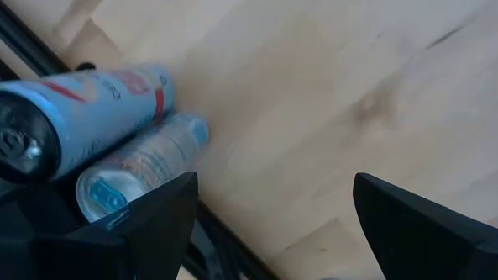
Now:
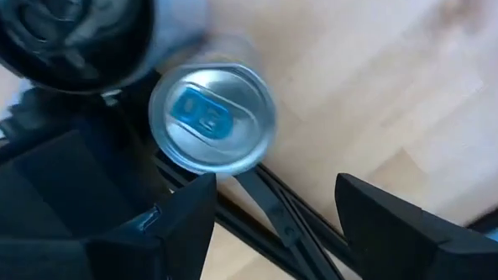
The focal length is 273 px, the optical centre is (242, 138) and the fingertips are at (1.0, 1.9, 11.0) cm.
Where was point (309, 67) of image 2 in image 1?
[251, 140]
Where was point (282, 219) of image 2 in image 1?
[214, 266]
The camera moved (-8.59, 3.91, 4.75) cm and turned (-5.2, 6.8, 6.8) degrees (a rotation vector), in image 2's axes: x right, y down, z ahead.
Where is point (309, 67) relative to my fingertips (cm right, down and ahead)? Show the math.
Match in image 1: (251, 140)
Lens distortion: small
Corrected for the turn = (251, 140) rotated by (5.2, -6.8, -6.8) degrees = (217, 116)
Shift in x = 217 − 309 = -92 px
Pixels from centre = 217 − 242 = -25 px
Depth = (focal length × move right − pixels from centre × move ahead) / shift = (273 × (-8.59) − (-25) × 4.75) / (-92) = (-2345.07 − (-118.75)) / (-92) = -2226.32 / (-92) = 24.2 cm
Right of the camera = (x − centre x) × depth / focal length = (309 − 242) × 24.2 / 273 = 5.9 cm
Down from the camera = (y − centre y) × depth / focal length = (67 − 138) × 24.2 / 273 = -6.3 cm
From the fingertips = (right, down, depth) − fingertips = (5.9, -6.3, 24.2) − (1.0, 1.9, 11.0) = (4.9, -8.2, 13.2) cm
Between the fingers? no
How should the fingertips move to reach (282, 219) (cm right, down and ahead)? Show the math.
Match in image 1: (214, 266)
Lens distortion: small
Corrected for the turn = (214, 266) rotated by (5.2, -6.8, -6.8) degrees = (196, 243)
Shift in x = 196 − 282 = -86 px
Pixels from centre = 196 − 242 = -46 px
Depth = (focal length × move right − pixels from centre × move ahead) / shift = (273 × (-8.59) − (-46) × 4.75) / (-86) = (-2345.07 − (-218.5)) / (-86) = -2126.57 / (-86) = 24.7 cm
Right of the camera = (x − centre x) × depth / focal length = (282 − 242) × 24.7 / 273 = 3.6 cm
Down from the camera = (y − centre y) × depth / focal length = (219 − 138) × 24.7 / 273 = 7.3 cm
From the fingertips = (right, down, depth) − fingertips = (3.6, 7.3, 24.7) − (1.0, 1.9, 11.0) = (2.6, 5.4, 13.7) cm
Between the fingers? no
